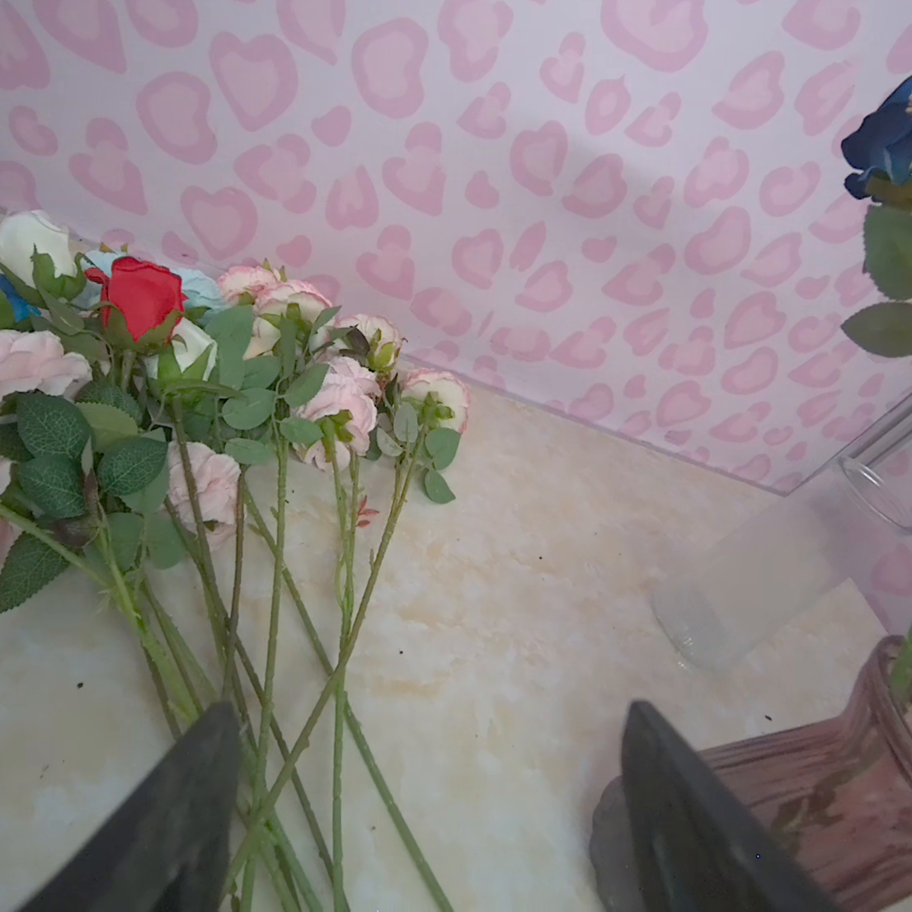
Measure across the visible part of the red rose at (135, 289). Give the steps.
Real size ≈ 3.8 cm
Edge pixels: (115, 305), (164, 268)
Apparent size = √((164 - 115)² + (305 - 268)²) = 61 px
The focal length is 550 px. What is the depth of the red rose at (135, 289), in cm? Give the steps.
Distance = focal length × real size / apparent size = 550 × 3.8 / 61 = 34.3 cm
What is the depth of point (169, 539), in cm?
33.9
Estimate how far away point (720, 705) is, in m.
0.483
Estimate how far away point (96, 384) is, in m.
0.344
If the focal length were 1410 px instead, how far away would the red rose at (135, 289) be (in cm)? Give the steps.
Distance = focal length × real size / apparent size = 1410 × 3.8 / 61 = 87.8 cm
